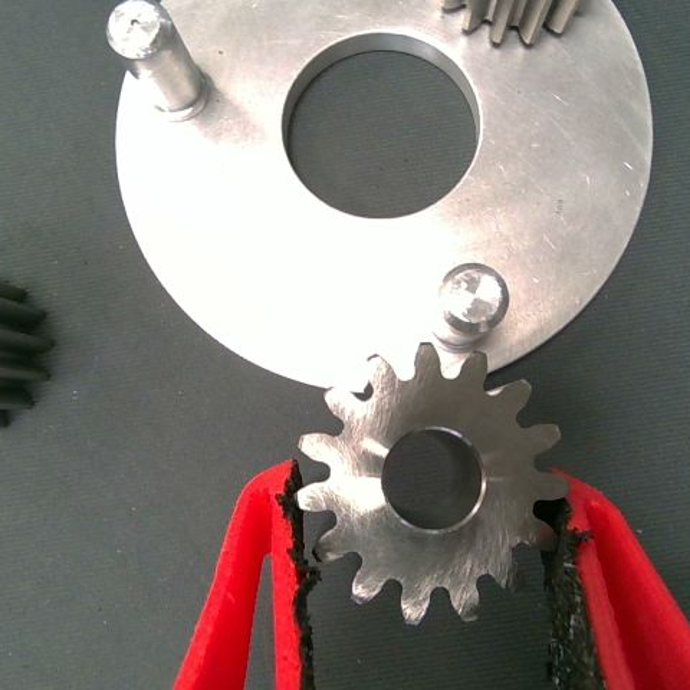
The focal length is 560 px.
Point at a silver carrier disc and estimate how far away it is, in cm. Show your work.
Location: (304, 286)
Edges: (122, 194), (644, 194)
Apparent span = 644 - 122 = 522 px
Physical span ≈ 13.1 cm
Depth = focal length · physical span / apparent span = 560 · 13.1 / 522 = 14.1 cm
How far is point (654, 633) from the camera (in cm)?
6.8
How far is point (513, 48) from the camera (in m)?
0.142
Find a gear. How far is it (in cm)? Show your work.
Location: (429, 559)
Edges: (347, 391), (513, 568)
Apparent span = √((513 - 347)² + (568 - 391)²) = 243 px
Physical span ≈ 3.6 cm
Depth = focal length · physical span / apparent span = 560 · 3.6 / 243 = 8.3 cm
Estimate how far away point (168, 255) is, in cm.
14.0
